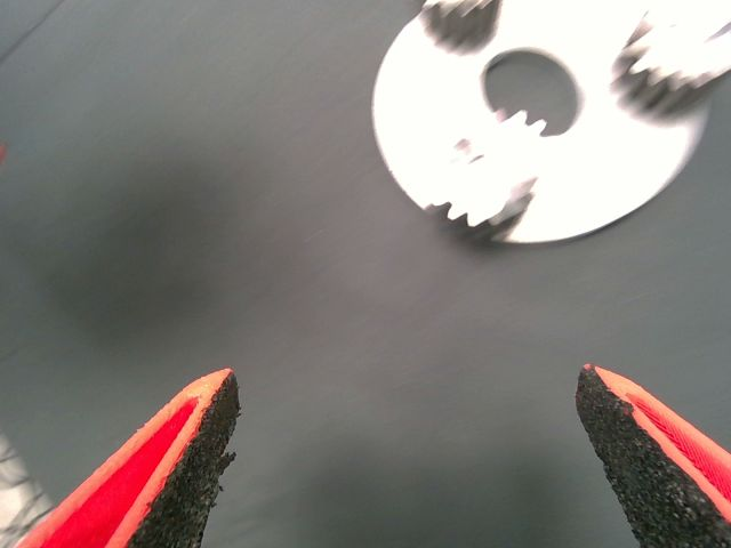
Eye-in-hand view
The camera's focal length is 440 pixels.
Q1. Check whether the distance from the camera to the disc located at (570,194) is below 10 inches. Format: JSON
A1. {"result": true}

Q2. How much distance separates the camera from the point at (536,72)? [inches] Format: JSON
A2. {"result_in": 8.1}

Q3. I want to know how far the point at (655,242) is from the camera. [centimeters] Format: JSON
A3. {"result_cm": 18.6}

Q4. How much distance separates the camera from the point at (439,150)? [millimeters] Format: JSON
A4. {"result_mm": 200}

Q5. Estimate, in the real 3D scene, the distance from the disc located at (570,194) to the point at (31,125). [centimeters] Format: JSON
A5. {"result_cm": 27.6}

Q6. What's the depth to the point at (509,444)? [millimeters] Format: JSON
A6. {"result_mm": 176}

